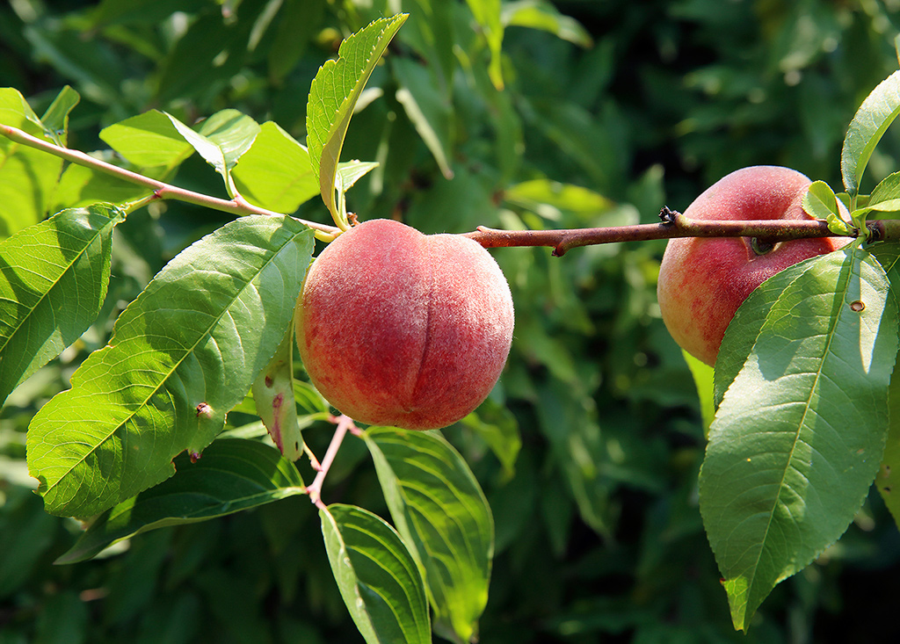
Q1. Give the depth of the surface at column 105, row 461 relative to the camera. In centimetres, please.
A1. I'd say 27.9 centimetres.

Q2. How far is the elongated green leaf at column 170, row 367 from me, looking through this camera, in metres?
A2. Close to 0.280 metres.

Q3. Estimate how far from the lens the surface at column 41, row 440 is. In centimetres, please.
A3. That's 27.5 centimetres.

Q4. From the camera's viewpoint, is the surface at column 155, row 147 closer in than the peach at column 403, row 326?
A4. No

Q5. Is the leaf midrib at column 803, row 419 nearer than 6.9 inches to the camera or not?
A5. No

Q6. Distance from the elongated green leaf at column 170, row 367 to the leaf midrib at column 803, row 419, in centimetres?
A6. Close to 17.4 centimetres.

